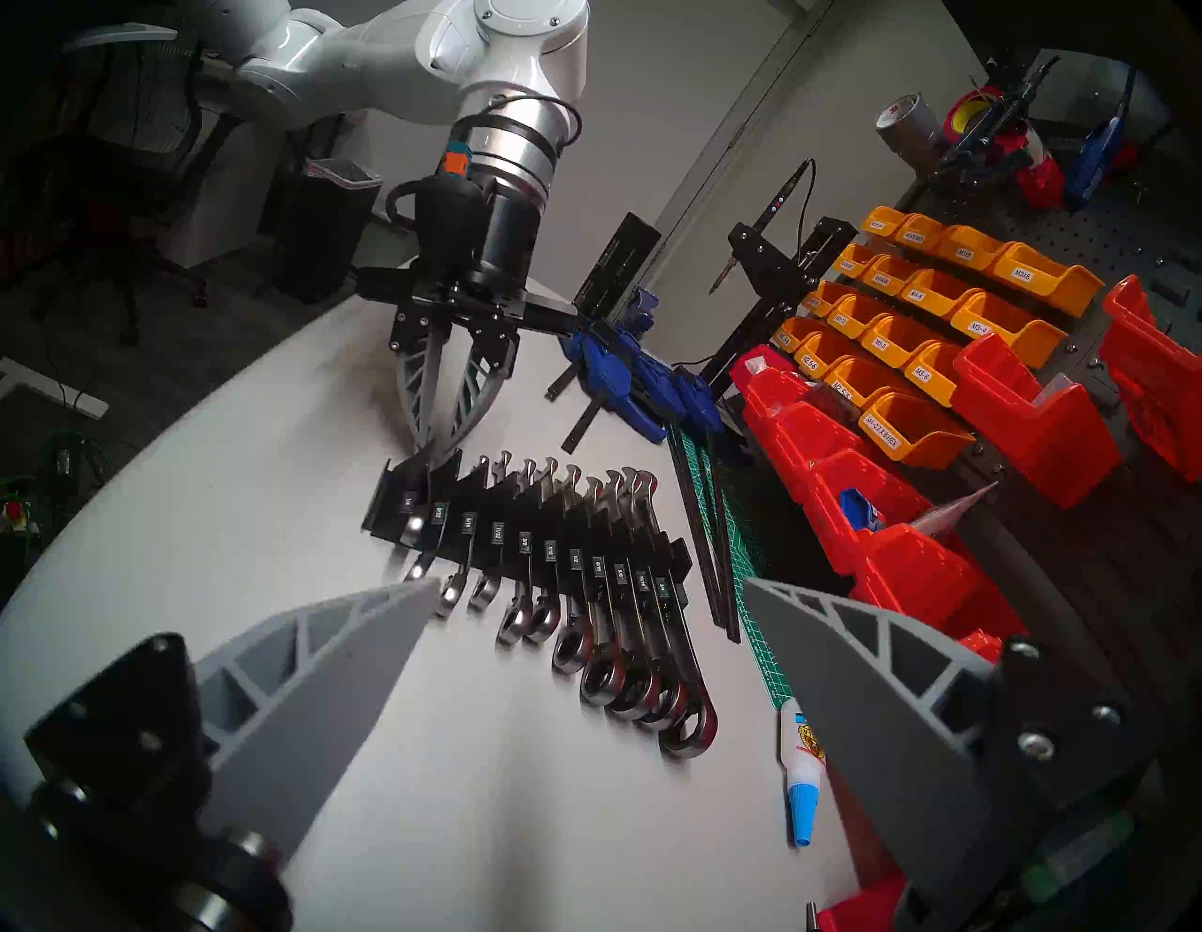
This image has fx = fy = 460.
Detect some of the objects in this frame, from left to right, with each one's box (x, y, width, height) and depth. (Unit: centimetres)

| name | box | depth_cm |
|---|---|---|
| black trash can | [275, 158, 107, 145] | 174.2 |
| black wrench rack | [362, 450, 355, 308] | 30.9 |
| green cutting mat | [680, 432, 113, 278] | 49.3 |
| red plastic bin | [729, 344, 67, 50] | 65.5 |
| red plastic bin | [743, 367, 67, 83] | 58.7 |
| red plastic bin | [763, 403, 108, 104] | 50.4 |
| white glue bottle | [780, 697, 45, 150] | 27.6 |
| orange plastic bin | [801, 280, 56, 38] | 70.1 |
| red plastic bin | [803, 450, 127, 125] | 43.1 |
| orange plastic bin | [824, 357, 88, 52] | 59.1 |
| orange plastic bin | [827, 290, 66, 50] | 64.9 |
| orange plastic bin | [859, 392, 114, 77] | 51.6 |
| orange plastic bin | [860, 313, 78, 57] | 56.7 |
| orange plastic bin | [860, 254, 60, 42] | 60.4 |
| silver tape roll | [876, 93, 72, 82] | 56.3 |
| orange plastic bin | [899, 269, 86, 49] | 52.2 |
| orange plastic bin | [950, 291, 116, 78] | 38.3 |

